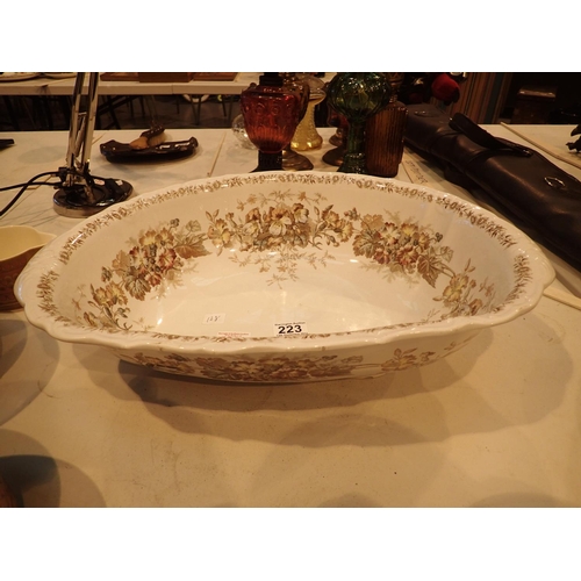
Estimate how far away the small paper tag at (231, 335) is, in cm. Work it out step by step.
Endpoints: (216, 334), (249, 335)
True size ~ 4.3 cm
Size in the image = sqrt((249 - 216)**2 + (335 - 334)**2) = 33 px
Focal length ~ 400 px
Depth = focal length * true size / size in the image = 400 * 4.3 / 33 = 52.1 cm
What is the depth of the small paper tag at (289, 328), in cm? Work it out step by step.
Endpoints: (274, 329), (304, 327)
True size ~ 4.1 cm
Size in the image = sqrt((304 - 274)**2 + (329 - 327)**2) = 30 px
Depth = focal length * true size / size in the image = 400 * 4.1 / 30 = 54.7 cm
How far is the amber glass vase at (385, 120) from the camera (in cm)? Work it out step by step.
Endpoints: (391, 72), (381, 177)
True size ~ 23.6 cm
Size in the image = sqrt((391 - 381)**2 + (177 - 72)**2) = 105 px
Depth = focal length * true size / size in the image = 400 * 23.6 / 105 = 89.9 cm
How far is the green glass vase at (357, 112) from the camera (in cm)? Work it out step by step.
Endpoints: (360, 72), (360, 174)
True size ~ 20.6 cm
Size in the image = 174 - 72 = 102 px
Depth = focal length * true size / size in the image = 400 * 20.6 / 102 = 80.8 cm
